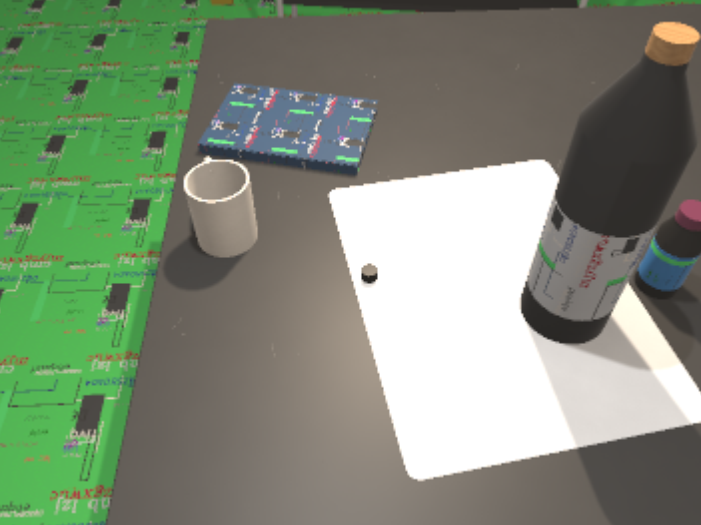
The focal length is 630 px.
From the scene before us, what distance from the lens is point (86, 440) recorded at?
127.6cm

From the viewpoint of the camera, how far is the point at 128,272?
62.00 inches

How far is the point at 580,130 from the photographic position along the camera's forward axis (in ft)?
1.616

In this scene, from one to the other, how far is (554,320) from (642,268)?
0.133 metres

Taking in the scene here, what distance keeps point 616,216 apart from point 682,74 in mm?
115

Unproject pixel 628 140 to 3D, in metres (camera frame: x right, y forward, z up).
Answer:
(0.202, 0.462, 0.089)

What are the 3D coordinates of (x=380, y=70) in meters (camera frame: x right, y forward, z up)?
(0.046, 0.973, 0.297)

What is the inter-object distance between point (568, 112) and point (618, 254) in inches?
16.75

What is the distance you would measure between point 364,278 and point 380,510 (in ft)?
0.811

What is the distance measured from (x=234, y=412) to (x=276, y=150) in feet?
1.206

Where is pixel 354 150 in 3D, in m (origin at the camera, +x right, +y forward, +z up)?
(0.005, 0.817, 0.146)

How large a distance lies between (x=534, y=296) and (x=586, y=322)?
0.175ft

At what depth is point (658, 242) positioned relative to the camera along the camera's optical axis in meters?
0.638

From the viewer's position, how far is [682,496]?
21.07 inches

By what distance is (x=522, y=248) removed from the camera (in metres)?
0.724

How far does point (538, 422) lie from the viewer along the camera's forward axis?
58.0 cm

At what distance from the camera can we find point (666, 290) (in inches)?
26.11

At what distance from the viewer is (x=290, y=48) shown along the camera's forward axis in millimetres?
1017
